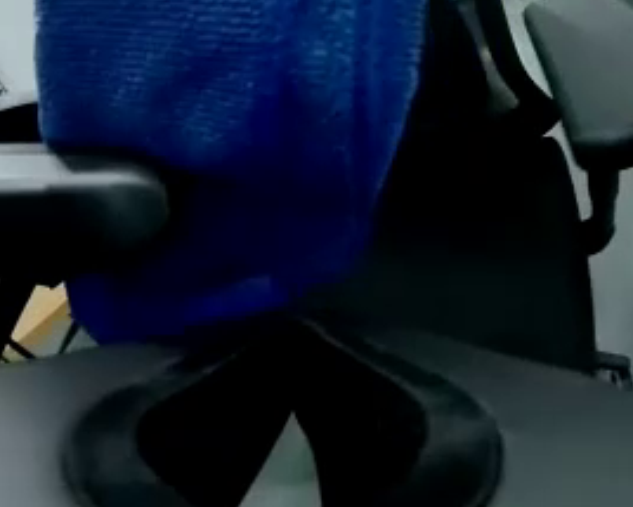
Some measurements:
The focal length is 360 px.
(1) How far off is the spot at <612, 187> from whoever took this picture, in inches?
Solution: Roughly 13.9 inches from the viewpoint.
(2) Checking: how far is the spot at <119, 43> from the cloth at pixel <227, 86>, in inches?
Solution: About 1.3 inches apart.
(3) how far is the spot at <173, 34> from the spot at <523, 27> in real life
(Unit: inches)
Solution: They're about 95.8 inches apart.
(4) Give me the direct distance from the spot at <612, 187> to the spot at <171, 305>. (Unit: inches)
Solution: I get 18.3 inches.
(5) Give me the depth of the cloth at pixel <227, 86>. (Unit: inches)
Solution: Its depth is about 3.0 inches.
(6) Relative to the camera, is the spot at <173, 34> nearer than the spot at <523, 27>? Answer yes or no.
Solution: Yes.
